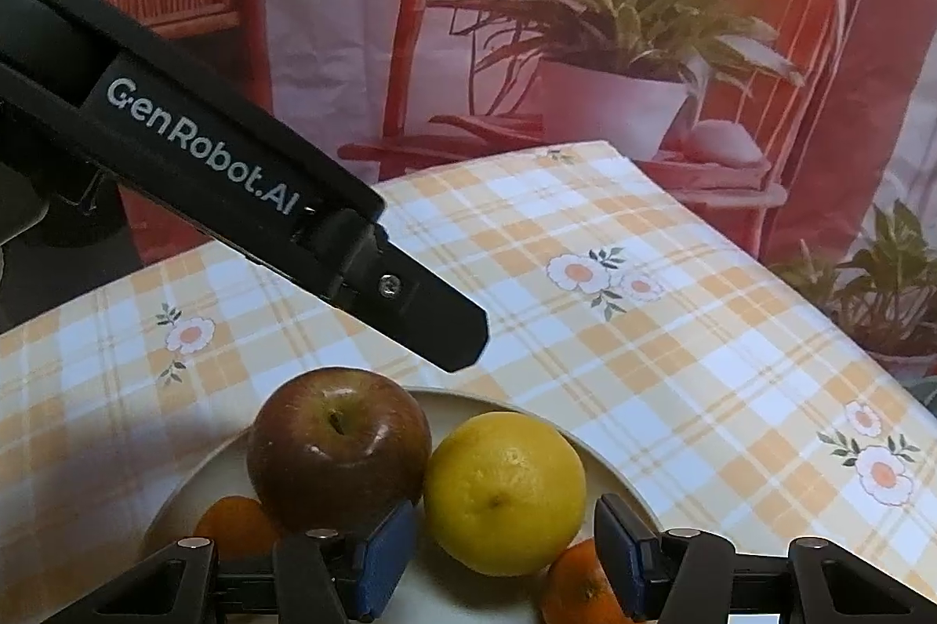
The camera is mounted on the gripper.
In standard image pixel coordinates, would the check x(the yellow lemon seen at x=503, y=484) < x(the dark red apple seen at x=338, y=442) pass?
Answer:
no
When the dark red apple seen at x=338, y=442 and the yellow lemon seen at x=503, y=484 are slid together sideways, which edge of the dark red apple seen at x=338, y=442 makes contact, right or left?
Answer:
right
